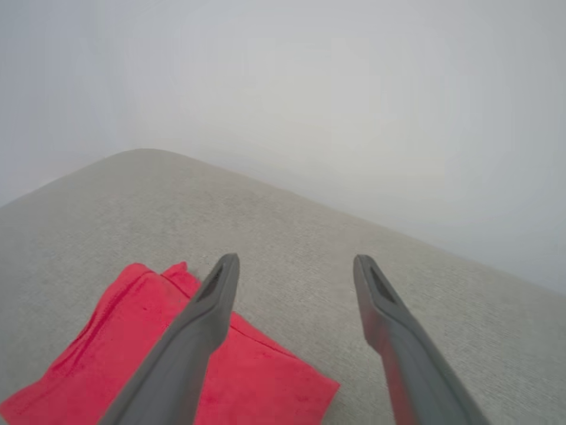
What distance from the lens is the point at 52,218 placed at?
0.46m

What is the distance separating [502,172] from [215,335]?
535mm

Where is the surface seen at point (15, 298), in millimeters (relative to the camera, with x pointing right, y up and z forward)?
(-316, -102, 335)

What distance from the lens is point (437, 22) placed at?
16.16 inches

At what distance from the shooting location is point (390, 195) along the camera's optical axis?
1.928 feet

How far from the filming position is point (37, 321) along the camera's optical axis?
0.31m

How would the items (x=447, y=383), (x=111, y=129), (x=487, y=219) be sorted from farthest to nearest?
(x=111, y=129) > (x=487, y=219) > (x=447, y=383)

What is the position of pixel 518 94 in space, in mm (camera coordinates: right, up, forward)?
(327, 165, 395)

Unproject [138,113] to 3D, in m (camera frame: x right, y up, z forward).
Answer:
(-0.445, 0.304, 0.930)

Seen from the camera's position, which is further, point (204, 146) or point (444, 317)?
point (204, 146)

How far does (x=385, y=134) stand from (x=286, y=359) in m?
0.43

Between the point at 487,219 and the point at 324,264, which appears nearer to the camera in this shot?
the point at 324,264

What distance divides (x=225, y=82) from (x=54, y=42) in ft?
1.86

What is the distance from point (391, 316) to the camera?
0.258 ft

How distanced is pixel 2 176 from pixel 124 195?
2.111 feet

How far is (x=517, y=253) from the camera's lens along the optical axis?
1.630 feet

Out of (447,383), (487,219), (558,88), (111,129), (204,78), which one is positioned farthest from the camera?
(111,129)

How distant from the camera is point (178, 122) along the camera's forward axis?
84.3 cm

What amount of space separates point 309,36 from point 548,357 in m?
0.56

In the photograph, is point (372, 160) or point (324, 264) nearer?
point (324, 264)

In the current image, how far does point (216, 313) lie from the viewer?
79 millimetres

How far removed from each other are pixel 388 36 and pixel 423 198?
0.921ft

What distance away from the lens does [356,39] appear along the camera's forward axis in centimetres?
48.3
